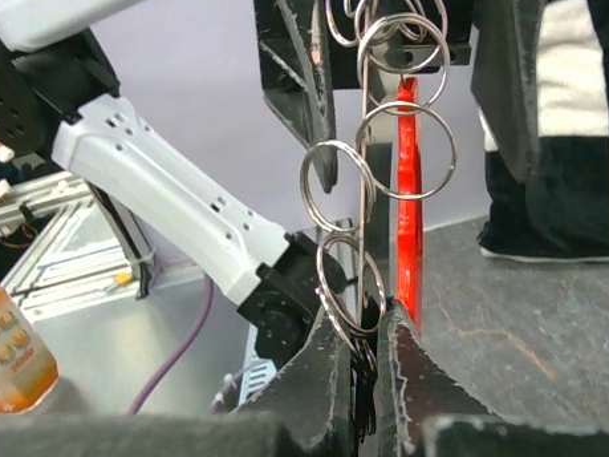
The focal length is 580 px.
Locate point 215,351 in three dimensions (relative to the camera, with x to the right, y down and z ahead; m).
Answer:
(-0.098, 0.140, 0.663)

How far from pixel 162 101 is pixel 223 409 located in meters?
0.396

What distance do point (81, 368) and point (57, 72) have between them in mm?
393

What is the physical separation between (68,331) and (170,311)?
14.8 cm

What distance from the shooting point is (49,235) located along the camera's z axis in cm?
112.1

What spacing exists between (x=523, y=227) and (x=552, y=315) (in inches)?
4.45

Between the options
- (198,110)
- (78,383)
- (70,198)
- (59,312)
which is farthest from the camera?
(70,198)

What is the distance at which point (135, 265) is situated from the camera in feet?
2.767

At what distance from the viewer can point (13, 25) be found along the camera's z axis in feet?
1.390

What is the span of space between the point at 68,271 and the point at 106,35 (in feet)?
1.354

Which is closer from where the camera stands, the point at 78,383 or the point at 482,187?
the point at 78,383

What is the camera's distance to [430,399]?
8.0cm

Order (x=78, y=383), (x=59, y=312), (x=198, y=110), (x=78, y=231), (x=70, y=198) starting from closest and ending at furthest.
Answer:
(x=78, y=383), (x=198, y=110), (x=59, y=312), (x=78, y=231), (x=70, y=198)

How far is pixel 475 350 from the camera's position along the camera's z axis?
0.534 metres

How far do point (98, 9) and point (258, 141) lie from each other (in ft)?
1.286

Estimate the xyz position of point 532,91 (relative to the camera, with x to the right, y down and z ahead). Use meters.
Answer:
(0.078, -0.047, 0.188)

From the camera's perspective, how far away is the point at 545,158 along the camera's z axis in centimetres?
57.7

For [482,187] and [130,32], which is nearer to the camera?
[130,32]

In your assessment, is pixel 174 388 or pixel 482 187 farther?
pixel 482 187

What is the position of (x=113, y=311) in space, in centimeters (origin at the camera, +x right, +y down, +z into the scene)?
(-25.4, 11.3, 80.8)

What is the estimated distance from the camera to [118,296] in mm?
843

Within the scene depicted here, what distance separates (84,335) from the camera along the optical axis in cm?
78.3

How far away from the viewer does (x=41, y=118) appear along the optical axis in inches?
17.86
